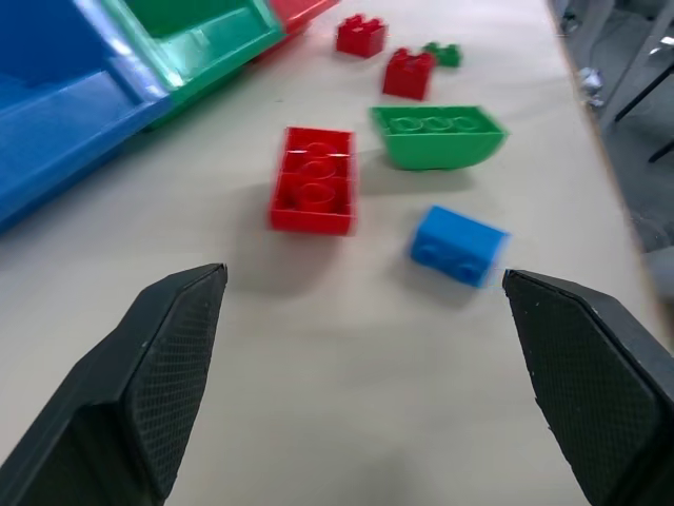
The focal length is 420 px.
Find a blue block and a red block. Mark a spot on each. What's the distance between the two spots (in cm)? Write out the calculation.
Blue block: at (455, 245), depth ~ 15.2 cm
Red block: at (312, 197), depth ~ 16.2 cm
Offset across the image ~ 5.6 cm
Depth offset = 16.2 - 15.2 = 1.0 cm
Total distance = sqrt(offset across the image**2 + depth offset**2) = sqrt(5.6**2 + 1.0**2) = 5.7 cm
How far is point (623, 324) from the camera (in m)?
0.069
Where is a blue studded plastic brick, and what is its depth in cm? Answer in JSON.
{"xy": [78, 94], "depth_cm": 15.7}
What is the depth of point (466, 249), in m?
0.151
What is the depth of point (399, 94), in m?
0.279
